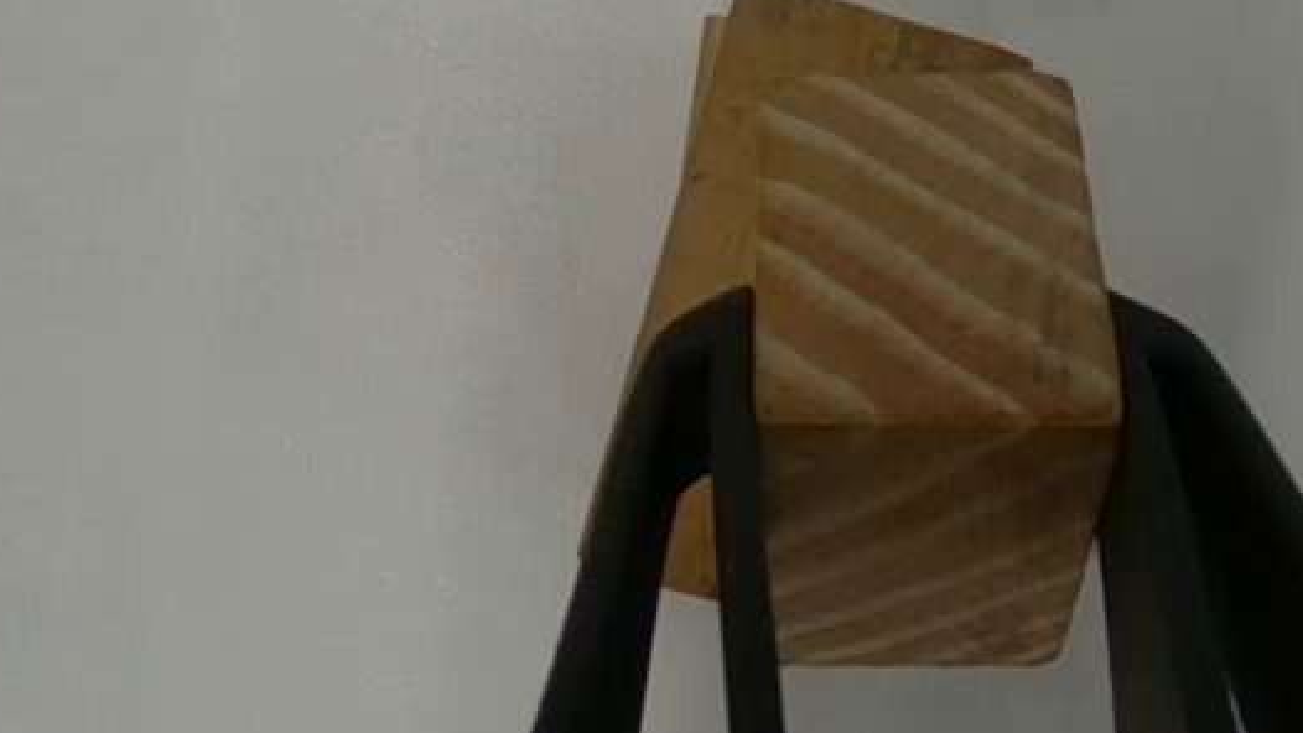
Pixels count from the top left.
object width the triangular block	2.6 centimeters
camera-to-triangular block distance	11.4 centimeters
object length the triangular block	4.8 centimeters
